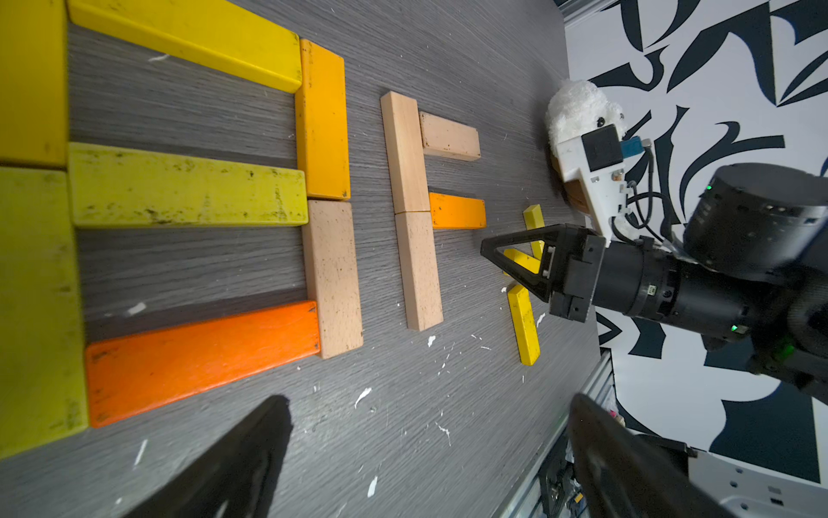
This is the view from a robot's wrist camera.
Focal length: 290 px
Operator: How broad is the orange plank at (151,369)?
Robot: 2.9 centimetres
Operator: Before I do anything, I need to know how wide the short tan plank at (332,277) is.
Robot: 3.1 centimetres
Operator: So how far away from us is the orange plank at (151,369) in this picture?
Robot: 11.8 centimetres
